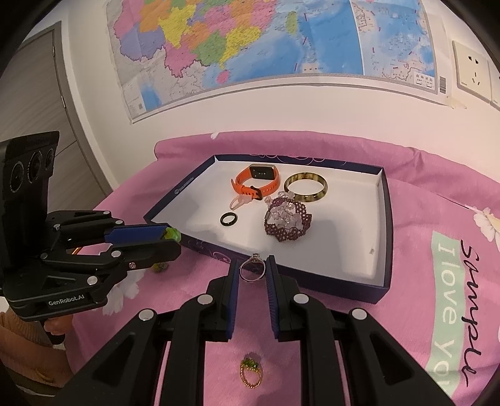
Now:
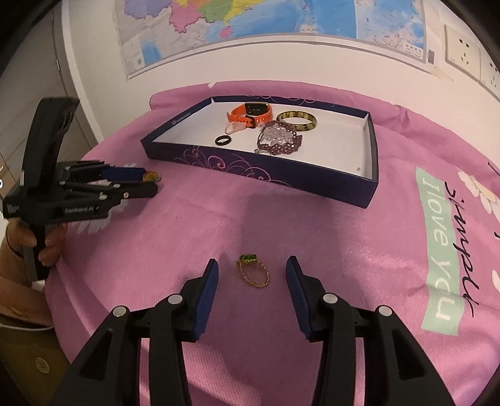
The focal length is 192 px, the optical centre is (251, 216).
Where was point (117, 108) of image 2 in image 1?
[124, 151]
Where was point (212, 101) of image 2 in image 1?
[216, 160]
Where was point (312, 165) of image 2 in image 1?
[322, 275]
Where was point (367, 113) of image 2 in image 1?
[381, 169]
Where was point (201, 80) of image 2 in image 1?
[203, 129]
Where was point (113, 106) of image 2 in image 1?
[120, 148]
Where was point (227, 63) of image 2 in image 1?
[228, 112]
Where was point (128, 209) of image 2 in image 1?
[139, 297]
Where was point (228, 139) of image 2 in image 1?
[234, 217]
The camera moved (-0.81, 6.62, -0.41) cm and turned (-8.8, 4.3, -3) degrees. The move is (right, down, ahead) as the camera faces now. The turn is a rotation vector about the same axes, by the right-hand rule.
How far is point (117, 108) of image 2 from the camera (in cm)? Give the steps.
Same point in image 1: (124, 151)
Lens distortion: too large to triangulate
Depth by eye ~ 68.7 cm
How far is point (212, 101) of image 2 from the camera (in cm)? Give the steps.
Same point in image 1: (216, 160)
Lens distortion: too large to triangulate
Depth by eye ~ 33.1 cm
